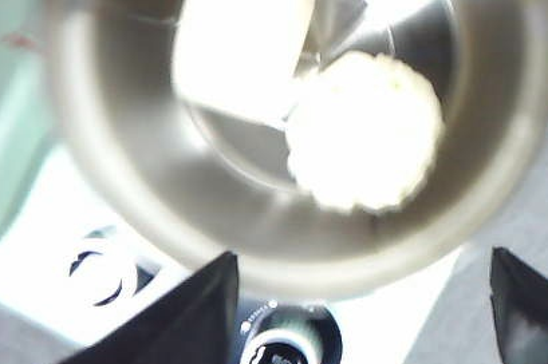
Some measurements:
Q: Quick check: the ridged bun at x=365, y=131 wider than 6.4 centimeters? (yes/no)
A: no
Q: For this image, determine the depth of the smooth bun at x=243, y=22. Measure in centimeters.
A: approximately 18.6 centimeters
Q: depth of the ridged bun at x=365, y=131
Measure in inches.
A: approximately 7.7 inches
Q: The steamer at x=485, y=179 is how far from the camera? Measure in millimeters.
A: approximately 181 millimeters
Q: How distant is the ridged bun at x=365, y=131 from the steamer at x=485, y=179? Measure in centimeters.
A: approximately 4.1 centimeters
